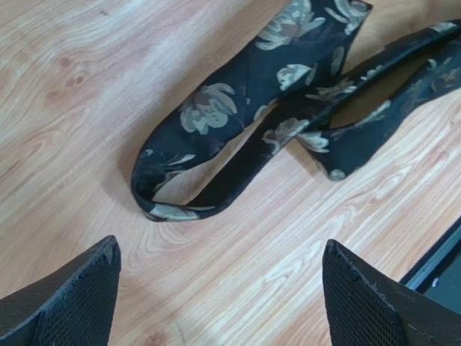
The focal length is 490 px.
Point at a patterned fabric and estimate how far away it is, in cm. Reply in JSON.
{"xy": [284, 82], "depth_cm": 28.7}
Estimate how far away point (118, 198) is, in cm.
28.5
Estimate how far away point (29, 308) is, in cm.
9.1
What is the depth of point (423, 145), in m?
0.373
